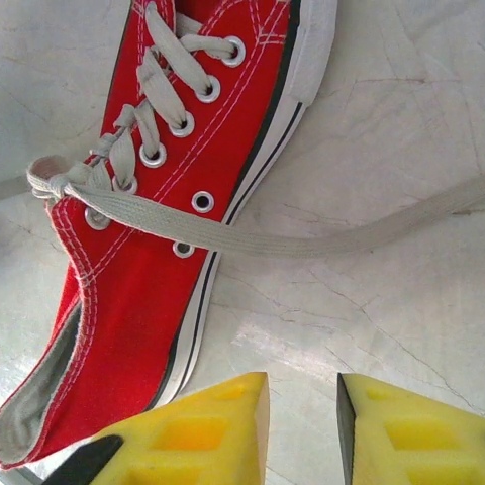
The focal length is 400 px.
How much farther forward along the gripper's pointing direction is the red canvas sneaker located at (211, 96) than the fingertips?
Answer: I'd say 8cm.
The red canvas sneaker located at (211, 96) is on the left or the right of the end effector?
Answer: The red canvas sneaker located at (211, 96)? left.
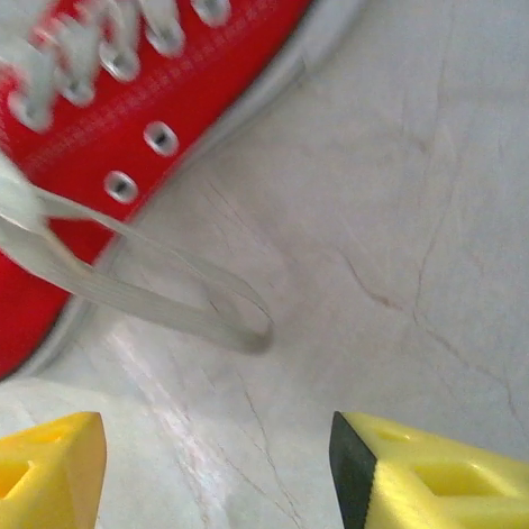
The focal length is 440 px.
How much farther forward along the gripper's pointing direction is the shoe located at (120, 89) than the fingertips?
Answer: I'd say 7cm.
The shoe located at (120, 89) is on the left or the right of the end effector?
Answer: The shoe located at (120, 89)? left.
